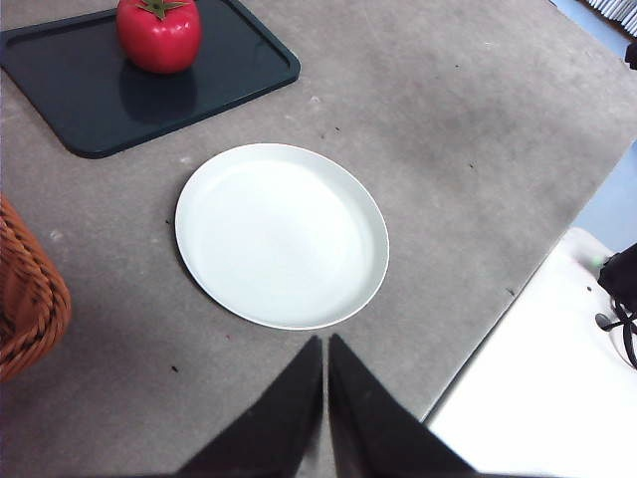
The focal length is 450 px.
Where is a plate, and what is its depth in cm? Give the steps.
Position in the image: (281, 235)
Opposite edges: (178, 199), (385, 273)
Size in pixels = √((385 - 178)² + (273 - 199)²) = 220 px
True size ≈ 18.9 cm
Depth = focal length · true size / size in pixels = 450 · 18.9 / 220 = 38.7 cm
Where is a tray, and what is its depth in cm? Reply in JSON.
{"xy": [70, 99], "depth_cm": 40.6}
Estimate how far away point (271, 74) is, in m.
0.51
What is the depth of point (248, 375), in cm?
33.4
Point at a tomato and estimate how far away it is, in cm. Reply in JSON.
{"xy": [159, 35], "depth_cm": 41.5}
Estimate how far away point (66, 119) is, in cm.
39.3
